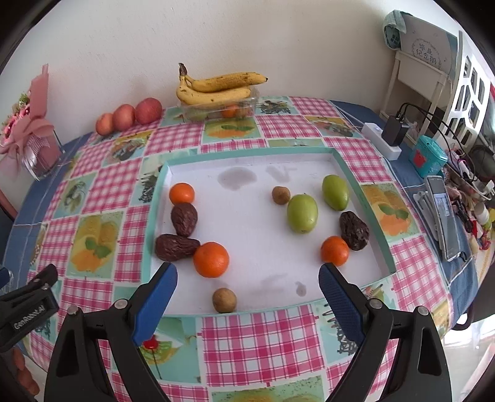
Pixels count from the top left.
Let's figure out how wide the larger orange at column 211, row 259 is. No need to be exact.
Approximately 4 centimeters.
Which lies at the greater depth: the shallow white tray or the larger orange at column 211, row 259?
The shallow white tray.
So which is further, the checked tablecloth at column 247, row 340 or the small orange at column 182, row 193?
The small orange.
